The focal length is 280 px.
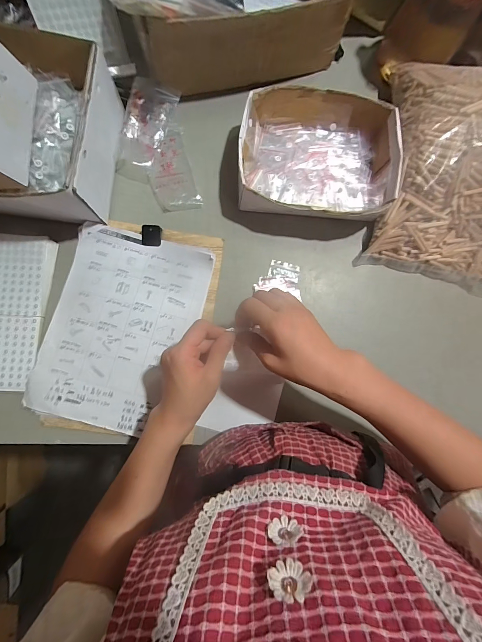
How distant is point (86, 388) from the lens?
41.7cm

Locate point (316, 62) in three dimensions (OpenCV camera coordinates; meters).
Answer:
(0.129, -0.444, 0.486)

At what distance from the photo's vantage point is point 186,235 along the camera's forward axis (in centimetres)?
45.7

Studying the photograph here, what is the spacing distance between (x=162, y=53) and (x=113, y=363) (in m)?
0.461

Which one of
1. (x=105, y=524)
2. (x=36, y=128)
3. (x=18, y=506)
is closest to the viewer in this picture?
(x=105, y=524)

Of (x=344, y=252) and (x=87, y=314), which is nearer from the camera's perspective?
(x=87, y=314)

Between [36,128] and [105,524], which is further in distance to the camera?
[36,128]

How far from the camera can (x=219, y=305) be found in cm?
44.9

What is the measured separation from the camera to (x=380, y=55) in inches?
20.69

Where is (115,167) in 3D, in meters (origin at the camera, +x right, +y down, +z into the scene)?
(-0.200, -0.245, 0.451)

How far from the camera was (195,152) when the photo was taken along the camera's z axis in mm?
469

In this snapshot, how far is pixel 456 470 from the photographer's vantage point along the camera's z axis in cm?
27.9

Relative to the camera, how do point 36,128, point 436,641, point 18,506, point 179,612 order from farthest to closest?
point 18,506, point 36,128, point 179,612, point 436,641

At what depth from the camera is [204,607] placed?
6.77 inches

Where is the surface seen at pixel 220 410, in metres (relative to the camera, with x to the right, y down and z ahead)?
(-0.032, 0.137, 0.436)

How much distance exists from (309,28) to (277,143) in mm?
152

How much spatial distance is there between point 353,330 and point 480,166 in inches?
11.84

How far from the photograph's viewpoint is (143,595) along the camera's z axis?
0.623 ft

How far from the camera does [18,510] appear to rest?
104.4 cm

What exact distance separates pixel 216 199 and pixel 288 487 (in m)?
0.422

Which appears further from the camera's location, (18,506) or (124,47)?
(18,506)

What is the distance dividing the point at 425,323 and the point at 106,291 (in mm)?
522

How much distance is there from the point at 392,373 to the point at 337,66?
0.561 m
